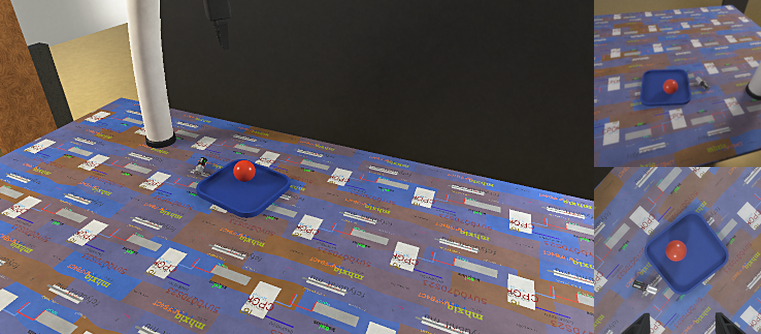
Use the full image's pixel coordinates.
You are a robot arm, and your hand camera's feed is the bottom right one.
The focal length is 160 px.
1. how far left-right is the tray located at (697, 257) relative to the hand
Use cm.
4.5 to the right
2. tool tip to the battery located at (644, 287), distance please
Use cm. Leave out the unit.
35.6
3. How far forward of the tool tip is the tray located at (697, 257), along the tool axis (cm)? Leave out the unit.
35.6
